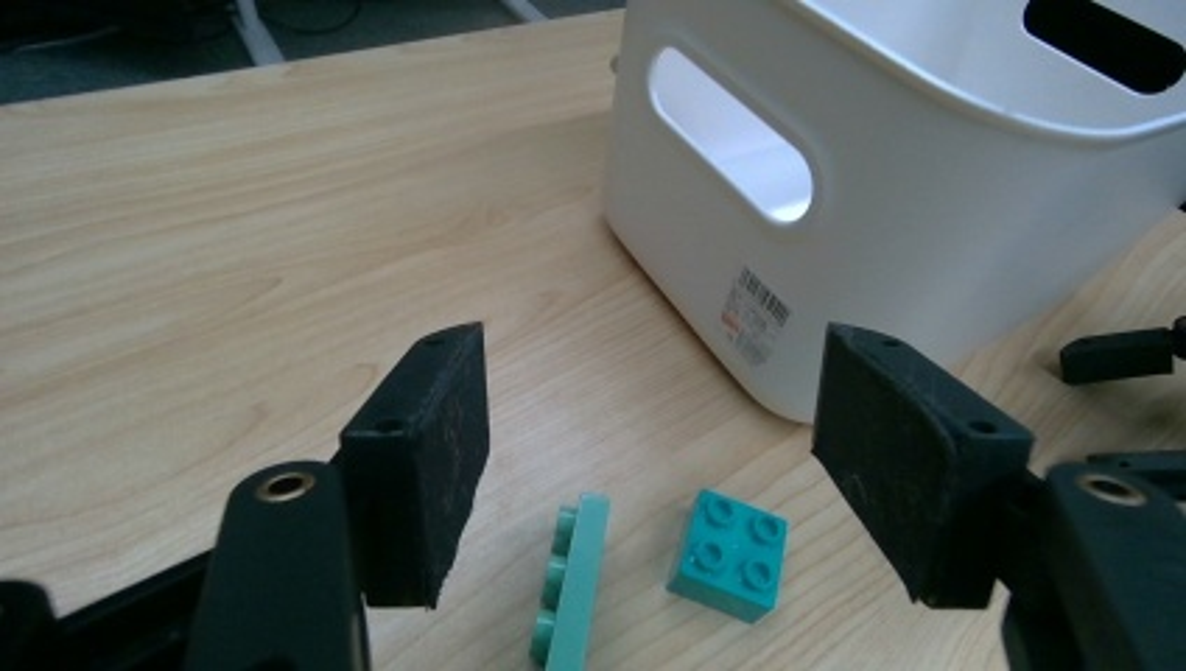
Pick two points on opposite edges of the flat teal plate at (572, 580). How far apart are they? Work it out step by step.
True size ≈ 1.5 cm
Edge pixels: (546, 577), (596, 585)
Apparent size = √((596 − 546)² + (585 − 577)²) = 51 px
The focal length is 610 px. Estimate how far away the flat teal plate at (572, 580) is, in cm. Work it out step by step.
Depth = focal length × true size ÷ apparent size = 610 × 1.5 ÷ 51 = 17.9 cm
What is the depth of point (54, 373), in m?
0.223
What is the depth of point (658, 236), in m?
0.261
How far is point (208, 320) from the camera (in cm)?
24.6
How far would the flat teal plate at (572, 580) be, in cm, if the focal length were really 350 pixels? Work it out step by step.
Depth = focal length × true size ÷ apparent size = 350 × 1.5 ÷ 51 = 10.3 cm
